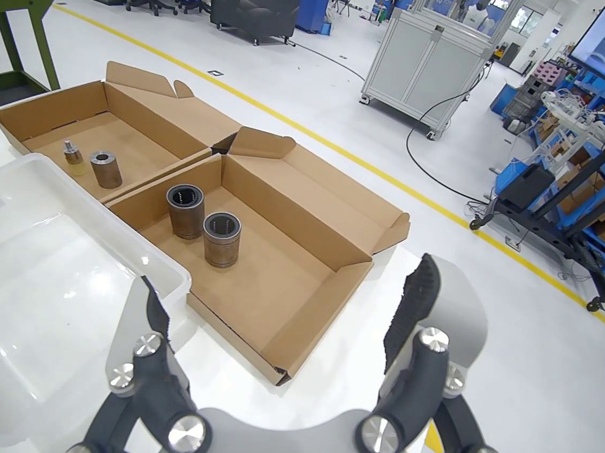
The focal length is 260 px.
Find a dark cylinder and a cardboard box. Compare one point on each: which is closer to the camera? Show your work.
Dark cylinder: pixel (186, 199), depth: about 39.0 cm
Cardboard box: pixel (315, 228), depth: about 43.3 cm
Compare the depths: 39.0 < 43.3
Closer to the camera: dark cylinder
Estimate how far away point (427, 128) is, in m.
2.721
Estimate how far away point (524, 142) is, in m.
3.410
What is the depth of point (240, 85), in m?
2.174
